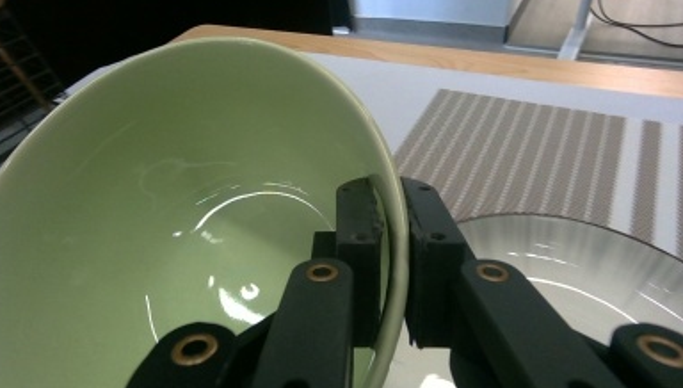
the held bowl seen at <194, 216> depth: 144 mm
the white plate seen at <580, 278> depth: 200 mm
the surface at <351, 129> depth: 97 mm
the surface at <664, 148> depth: 266 mm
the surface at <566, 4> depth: 1804 mm
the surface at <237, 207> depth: 148 mm
